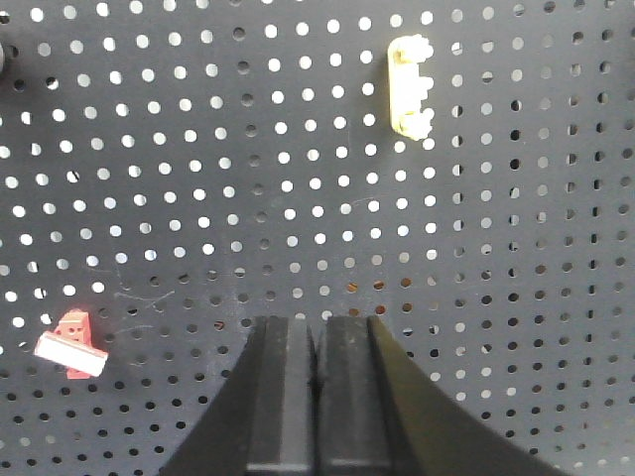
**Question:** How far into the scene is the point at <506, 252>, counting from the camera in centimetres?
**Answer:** 28.6 cm

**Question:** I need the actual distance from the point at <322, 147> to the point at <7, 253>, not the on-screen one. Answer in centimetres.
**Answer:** 18.2 cm

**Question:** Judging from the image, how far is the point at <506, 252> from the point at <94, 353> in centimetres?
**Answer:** 24.0 cm

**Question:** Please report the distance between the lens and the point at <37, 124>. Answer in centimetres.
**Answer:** 25.3 cm

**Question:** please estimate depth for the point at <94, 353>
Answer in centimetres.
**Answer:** 27.5 cm

